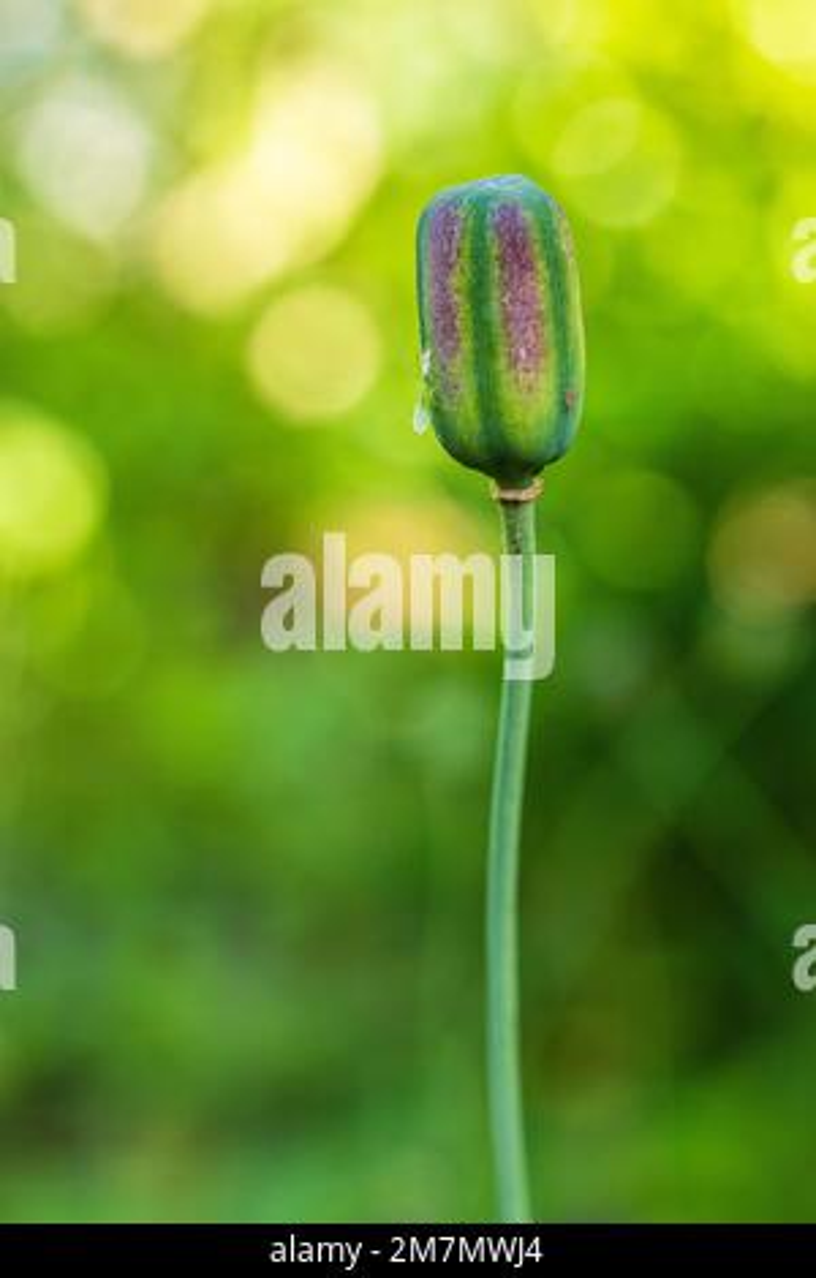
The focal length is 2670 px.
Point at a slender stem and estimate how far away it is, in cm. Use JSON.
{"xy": [510, 893], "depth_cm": 23.5}
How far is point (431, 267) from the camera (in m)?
0.25
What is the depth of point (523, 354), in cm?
25.1
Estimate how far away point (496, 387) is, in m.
0.25
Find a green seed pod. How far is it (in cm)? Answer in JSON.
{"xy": [499, 327], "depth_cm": 24.9}
